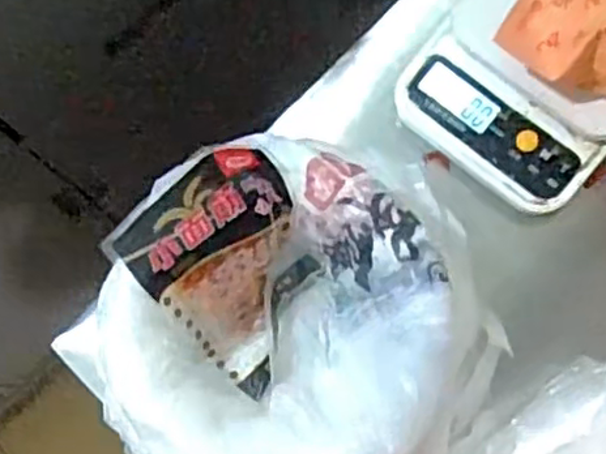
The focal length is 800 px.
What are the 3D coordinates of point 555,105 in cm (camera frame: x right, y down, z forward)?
(16.0, -7.5, 52.9)

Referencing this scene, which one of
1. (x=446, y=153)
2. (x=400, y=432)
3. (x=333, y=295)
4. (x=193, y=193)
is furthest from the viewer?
(x=446, y=153)

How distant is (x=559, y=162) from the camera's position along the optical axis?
52.4cm

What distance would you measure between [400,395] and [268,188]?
0.138 metres

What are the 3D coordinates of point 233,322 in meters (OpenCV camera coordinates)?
(-0.042, 0.058, 0.477)

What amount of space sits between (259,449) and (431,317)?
0.370 ft

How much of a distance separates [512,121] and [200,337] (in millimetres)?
245

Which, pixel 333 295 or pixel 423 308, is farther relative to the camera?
pixel 333 295

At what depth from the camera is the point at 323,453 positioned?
0.396 meters

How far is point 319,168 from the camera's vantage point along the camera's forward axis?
44.2 cm

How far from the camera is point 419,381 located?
40.5 centimetres

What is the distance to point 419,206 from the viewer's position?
1.605 feet

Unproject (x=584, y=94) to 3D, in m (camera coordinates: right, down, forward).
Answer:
(0.171, -0.078, 0.507)

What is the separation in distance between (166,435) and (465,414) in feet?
0.606

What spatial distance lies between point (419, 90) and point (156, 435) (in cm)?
28.1

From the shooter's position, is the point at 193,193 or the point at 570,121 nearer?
the point at 193,193

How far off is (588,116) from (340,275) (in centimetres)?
19.7

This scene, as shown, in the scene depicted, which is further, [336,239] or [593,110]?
[593,110]

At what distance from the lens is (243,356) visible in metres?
0.482

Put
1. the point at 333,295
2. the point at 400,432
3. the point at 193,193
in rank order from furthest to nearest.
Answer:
the point at 333,295 → the point at 193,193 → the point at 400,432

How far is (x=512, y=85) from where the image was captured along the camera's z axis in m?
0.537

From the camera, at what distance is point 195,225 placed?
440mm

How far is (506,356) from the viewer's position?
489mm
